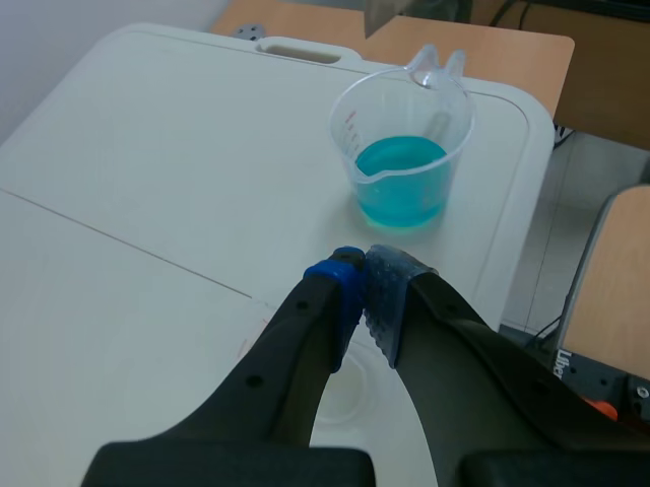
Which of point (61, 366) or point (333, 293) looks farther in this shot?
point (61, 366)

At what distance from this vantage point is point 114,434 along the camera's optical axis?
28.5cm

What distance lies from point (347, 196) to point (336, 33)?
59.7 cm

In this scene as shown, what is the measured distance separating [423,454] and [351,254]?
183 millimetres

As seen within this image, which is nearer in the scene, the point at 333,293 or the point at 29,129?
the point at 333,293

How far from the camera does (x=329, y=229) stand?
1.101 ft

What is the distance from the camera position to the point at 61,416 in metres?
0.30

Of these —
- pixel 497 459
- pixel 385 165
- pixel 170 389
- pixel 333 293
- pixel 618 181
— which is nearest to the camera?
pixel 497 459

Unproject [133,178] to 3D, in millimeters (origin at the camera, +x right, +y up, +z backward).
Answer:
(-197, 74, -401)

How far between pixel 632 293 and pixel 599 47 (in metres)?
0.60

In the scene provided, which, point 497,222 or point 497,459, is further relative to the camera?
point 497,222

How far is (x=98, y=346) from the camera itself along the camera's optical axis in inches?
12.60

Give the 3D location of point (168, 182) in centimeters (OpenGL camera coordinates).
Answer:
(-15.7, 6.8, -39.0)

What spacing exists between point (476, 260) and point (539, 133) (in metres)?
0.14

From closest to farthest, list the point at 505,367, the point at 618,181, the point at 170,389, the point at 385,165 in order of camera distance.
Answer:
the point at 505,367 < the point at 170,389 < the point at 385,165 < the point at 618,181

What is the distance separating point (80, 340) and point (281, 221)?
0.630 feet

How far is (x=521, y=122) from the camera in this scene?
0.35 m

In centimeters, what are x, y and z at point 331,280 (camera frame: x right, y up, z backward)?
(0.1, -0.8, -10.4)

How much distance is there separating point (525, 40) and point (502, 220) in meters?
0.56

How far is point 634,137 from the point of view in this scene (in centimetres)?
91.7

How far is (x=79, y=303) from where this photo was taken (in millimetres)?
342

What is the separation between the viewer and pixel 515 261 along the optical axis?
294mm

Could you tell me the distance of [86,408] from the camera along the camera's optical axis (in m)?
0.30
